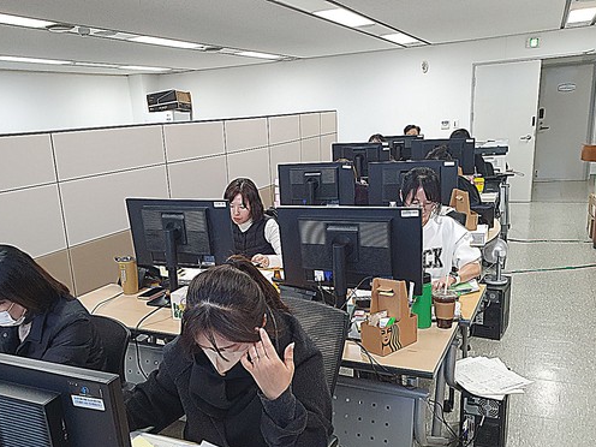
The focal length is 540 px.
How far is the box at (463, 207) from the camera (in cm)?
362.2
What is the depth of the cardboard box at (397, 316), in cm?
199.1
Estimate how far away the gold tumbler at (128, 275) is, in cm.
281.6
